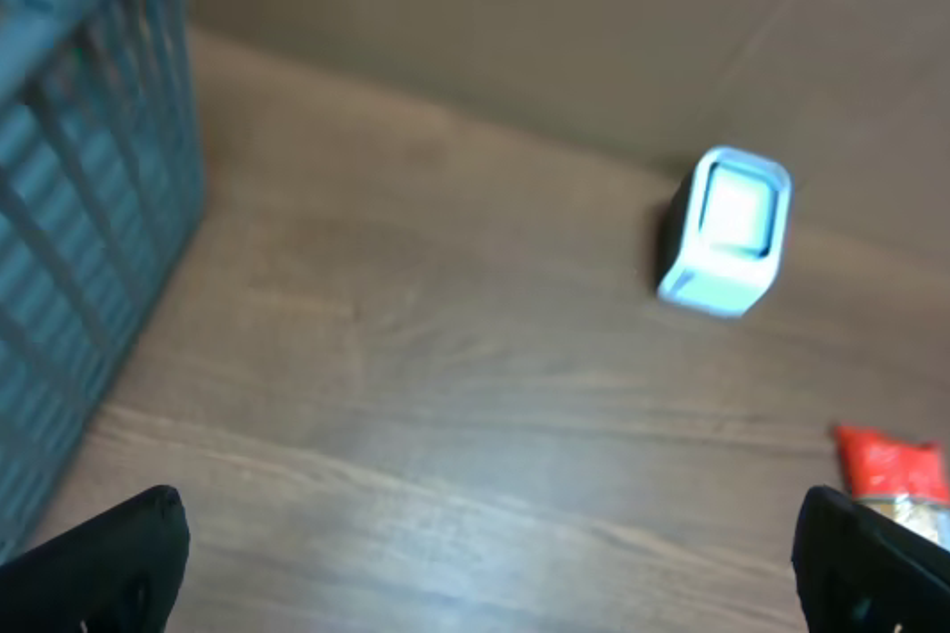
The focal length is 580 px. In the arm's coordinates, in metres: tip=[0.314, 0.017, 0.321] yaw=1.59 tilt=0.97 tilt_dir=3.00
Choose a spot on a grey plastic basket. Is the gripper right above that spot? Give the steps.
Grey plastic basket: at (59, 175)
Where the gripper would land: (366, 597)
Error right in the picture ≈ -0.160 m
Error up in the picture ≈ 0.155 m
Picture right, in the arm's axes = (cos(yaw), sin(yaw)) = (cos(1.59), sin(1.59)) = (-0.019, 1.000)
Picture up, in the arm's axes = (-sin(yaw), cos(yaw)) = (-1.000, -0.019)
Move = error right × picture right + error up × picture up = -0.160 × (-0.019, 1.000) + 0.155 × (-1.000, -0.019) = (-0.152, -0.163) m
Target = tip + move = (0.314, 0.017) + (-0.152, -0.163) = (0.162, -0.146) m
Length of the move = √((-0.152)² + (-0.163)²) = 0.223 m
Lined up (within 0.02 m)? 0.223 ≥ 0.02, so no
